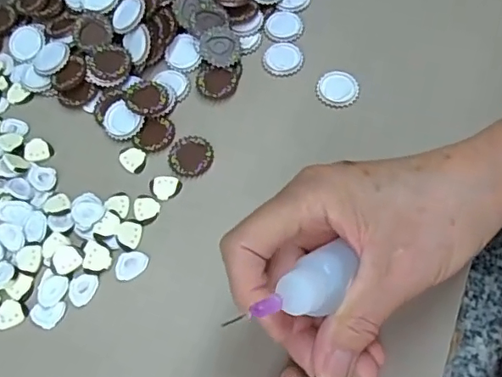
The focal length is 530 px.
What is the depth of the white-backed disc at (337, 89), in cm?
36.5
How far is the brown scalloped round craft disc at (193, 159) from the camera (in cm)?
34.9
